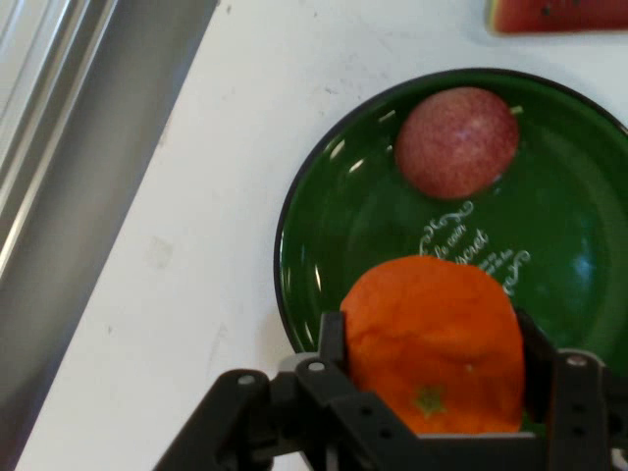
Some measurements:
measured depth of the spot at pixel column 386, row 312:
6.3 in
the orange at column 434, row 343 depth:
5.9 in
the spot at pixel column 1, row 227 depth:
19.8 in
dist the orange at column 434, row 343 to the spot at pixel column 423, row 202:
9.1 in
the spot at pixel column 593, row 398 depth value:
4.5 in
